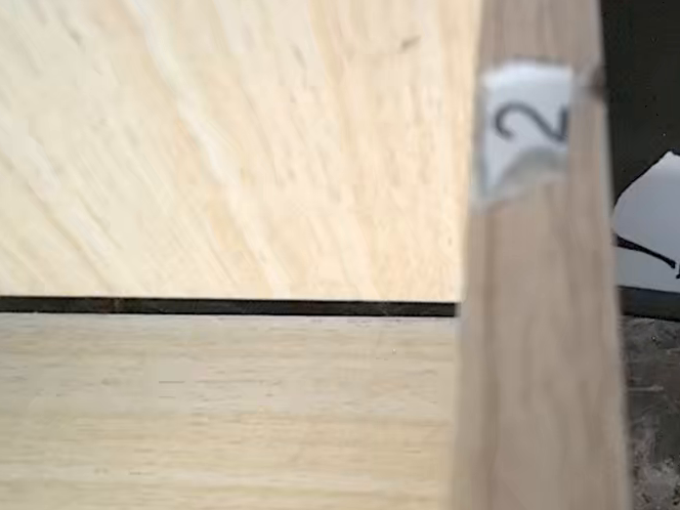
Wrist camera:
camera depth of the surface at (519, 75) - 7.2 cm
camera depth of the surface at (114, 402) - 19.1 cm
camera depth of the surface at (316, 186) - 13.6 cm
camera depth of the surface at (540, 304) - 6.2 cm
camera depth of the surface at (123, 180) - 14.5 cm
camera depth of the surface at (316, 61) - 10.9 cm
